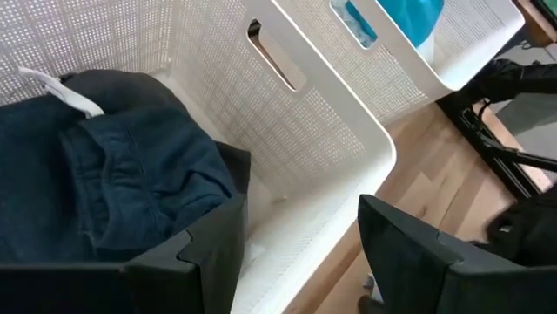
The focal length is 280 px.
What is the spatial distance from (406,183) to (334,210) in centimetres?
39.3

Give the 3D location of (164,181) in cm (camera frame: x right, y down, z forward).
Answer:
(-10.2, 1.9, 24.5)

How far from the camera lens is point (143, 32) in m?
0.336

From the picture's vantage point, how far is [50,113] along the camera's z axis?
8.95 inches

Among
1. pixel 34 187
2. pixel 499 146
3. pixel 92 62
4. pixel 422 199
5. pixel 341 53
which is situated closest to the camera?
pixel 34 187

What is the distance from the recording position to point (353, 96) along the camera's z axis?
0.251 meters

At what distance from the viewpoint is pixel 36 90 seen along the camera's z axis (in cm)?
29.0

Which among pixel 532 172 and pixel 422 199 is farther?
pixel 532 172

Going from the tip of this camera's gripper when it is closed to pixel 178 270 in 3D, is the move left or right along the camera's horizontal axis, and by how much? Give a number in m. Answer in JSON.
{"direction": "left", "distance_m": 0.029}

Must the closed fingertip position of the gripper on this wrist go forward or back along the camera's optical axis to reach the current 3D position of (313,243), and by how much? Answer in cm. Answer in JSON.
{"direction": "forward", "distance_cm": 8.2}

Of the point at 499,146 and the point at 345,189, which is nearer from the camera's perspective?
the point at 345,189

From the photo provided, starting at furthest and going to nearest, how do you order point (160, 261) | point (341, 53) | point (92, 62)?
point (341, 53), point (92, 62), point (160, 261)

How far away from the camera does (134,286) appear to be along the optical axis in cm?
3.6

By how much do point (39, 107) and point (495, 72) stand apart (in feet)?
2.436

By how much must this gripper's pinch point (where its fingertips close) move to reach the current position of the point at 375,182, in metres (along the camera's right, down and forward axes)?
(0.065, -0.001, 0.115)

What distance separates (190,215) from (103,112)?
0.121m

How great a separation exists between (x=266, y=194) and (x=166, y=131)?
0.192 meters

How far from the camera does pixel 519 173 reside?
2.245 ft

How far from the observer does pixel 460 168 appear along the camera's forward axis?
2.100 feet

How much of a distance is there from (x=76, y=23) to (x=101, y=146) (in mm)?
135

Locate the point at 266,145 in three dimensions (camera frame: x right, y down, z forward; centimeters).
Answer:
(-1.8, -1.9, 36.8)

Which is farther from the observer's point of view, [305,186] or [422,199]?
[422,199]

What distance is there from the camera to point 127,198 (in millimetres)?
223

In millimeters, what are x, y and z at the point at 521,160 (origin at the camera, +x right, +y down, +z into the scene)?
(550, 1, 636)

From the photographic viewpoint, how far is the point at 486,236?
32.4 centimetres

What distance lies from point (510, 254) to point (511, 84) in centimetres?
40.2

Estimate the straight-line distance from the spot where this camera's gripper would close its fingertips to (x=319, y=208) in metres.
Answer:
0.145
